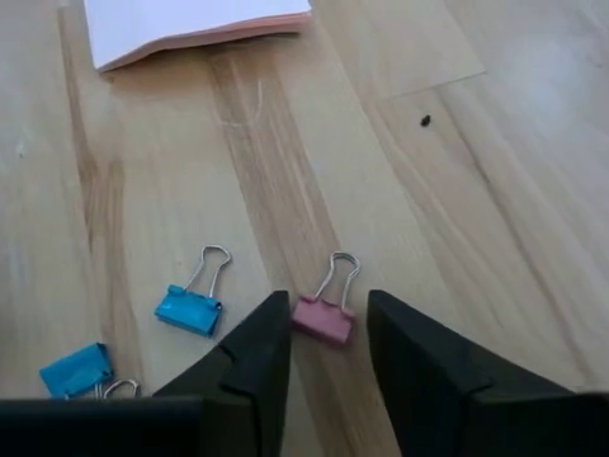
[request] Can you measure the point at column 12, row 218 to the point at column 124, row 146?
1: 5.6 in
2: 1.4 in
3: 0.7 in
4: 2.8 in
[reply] 2: 1.4 in
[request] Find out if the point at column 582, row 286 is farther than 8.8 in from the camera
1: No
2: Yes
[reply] 1: No
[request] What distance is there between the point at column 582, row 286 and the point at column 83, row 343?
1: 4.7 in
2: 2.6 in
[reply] 1: 4.7 in
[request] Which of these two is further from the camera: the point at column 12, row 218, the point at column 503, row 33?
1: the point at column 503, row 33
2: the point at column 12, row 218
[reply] 1: the point at column 503, row 33
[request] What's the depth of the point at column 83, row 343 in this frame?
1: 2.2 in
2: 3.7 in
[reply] 2: 3.7 in
